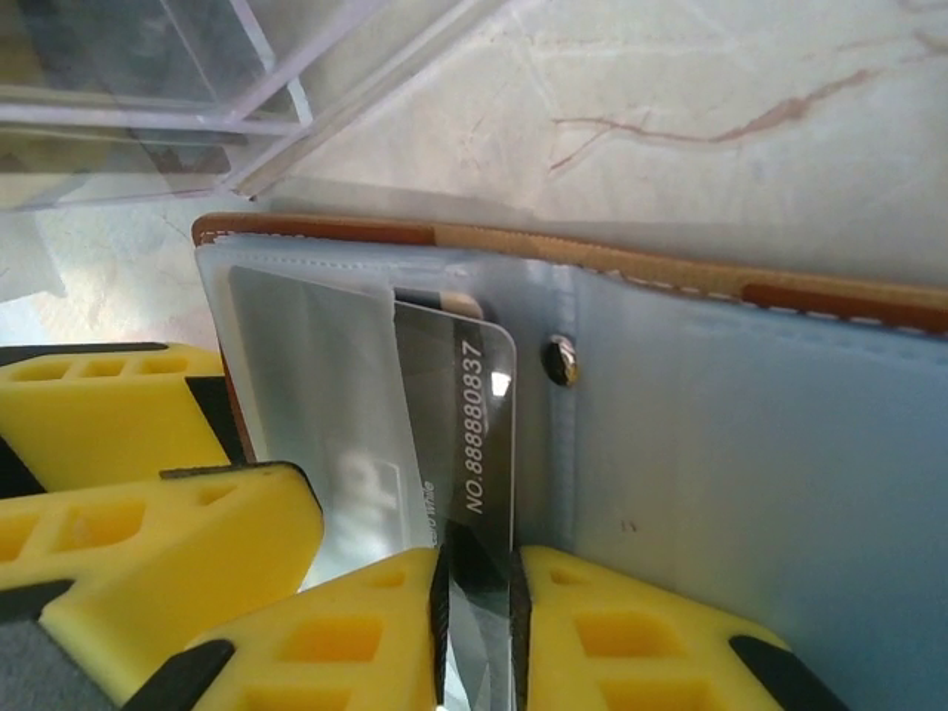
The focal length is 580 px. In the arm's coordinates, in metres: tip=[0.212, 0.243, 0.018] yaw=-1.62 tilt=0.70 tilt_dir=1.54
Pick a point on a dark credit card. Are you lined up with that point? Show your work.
Dark credit card: at (474, 415)
Spot straight below the gripper: (476, 577)
Error right in the image ≈ 0.000 m
Error up in the image ≈ 0.031 m
Image right, in the arm's axes = (cos(yaw), sin(yaw)) = (cos(-1.62), sin(-1.62)) = (-0.049, -0.999)
Image up, in the arm's axes = (-sin(yaw), cos(yaw)) = (0.999, -0.049)
Move = error right × image right + error up × image up = 0.000 × (-0.049, -0.999) + 0.031 × (0.999, -0.049) = (0.031, -0.002) m
Target = tip + move = (0.212, 0.243) + (0.031, -0.002) = (0.243, 0.241) m
Distance to move = √(0.031² + (-0.002)²) = 0.031 m
Lined up (within 0.02 m)? 0.031 ≥ 0.02, so no
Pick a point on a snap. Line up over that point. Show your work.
Snap: at (559, 360)
Spot straight below the gripper: (476, 577)
Error right in the image ≈ 0.010 m
Error up in the image ≈ 0.041 m
Image right, in the arm's axes = (cos(yaw), sin(yaw)) = (cos(-1.62), sin(-1.62)) = (-0.049, -0.999)
Image up, in the arm's axes = (-sin(yaw), cos(yaw)) = (0.999, -0.049)
Move = error right × image right + error up × image up = 0.010 × (-0.049, -0.999) + 0.041 × (0.999, -0.049) = (0.040, -0.012) m
Target = tip + move = (0.212, 0.243) + (0.040, -0.012) = (0.252, 0.231) m
Distance to move = √(0.040² + (-0.012)²) = 0.042 m
Lined up before the move (within 0.02 m)? 0.042 ≥ 0.02, so no
